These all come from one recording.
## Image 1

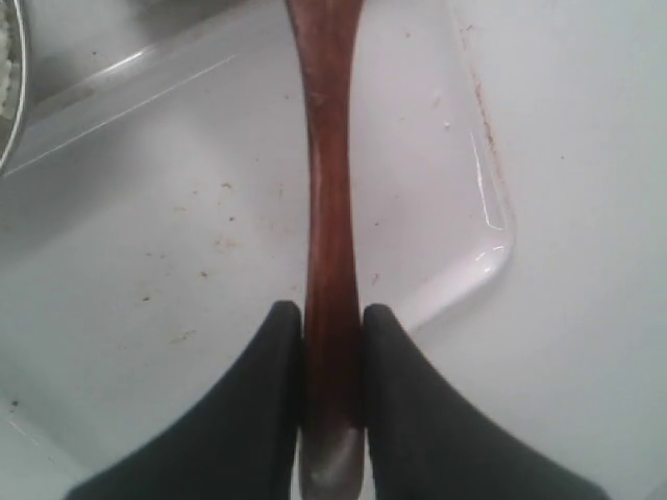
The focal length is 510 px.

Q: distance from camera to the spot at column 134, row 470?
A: 6.1 centimeters
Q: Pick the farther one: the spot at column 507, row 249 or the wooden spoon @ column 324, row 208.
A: the spot at column 507, row 249
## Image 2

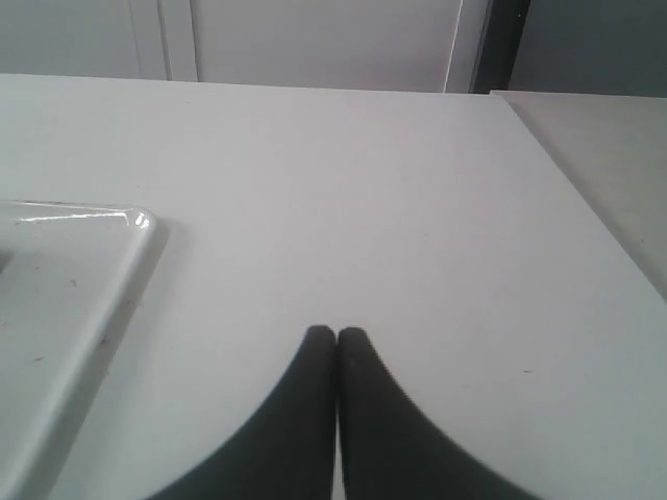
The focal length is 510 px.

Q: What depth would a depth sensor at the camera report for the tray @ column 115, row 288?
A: 38.0 centimeters
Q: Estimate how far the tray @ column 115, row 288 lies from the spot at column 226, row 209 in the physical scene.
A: 13.2 centimeters
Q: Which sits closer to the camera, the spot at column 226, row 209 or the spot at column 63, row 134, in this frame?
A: the spot at column 226, row 209
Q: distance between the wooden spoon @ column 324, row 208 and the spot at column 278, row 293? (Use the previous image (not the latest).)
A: 16.9 centimeters
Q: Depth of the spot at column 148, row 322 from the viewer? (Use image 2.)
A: 35.8 centimeters
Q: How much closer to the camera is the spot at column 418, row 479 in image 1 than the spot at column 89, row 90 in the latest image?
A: 64.1 centimeters
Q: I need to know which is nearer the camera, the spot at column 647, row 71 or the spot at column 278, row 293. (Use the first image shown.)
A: the spot at column 278, row 293
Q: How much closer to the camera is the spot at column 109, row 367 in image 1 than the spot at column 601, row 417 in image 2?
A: 6.5 centimeters
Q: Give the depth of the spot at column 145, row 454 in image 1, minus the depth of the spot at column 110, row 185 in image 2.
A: -43.7 centimeters
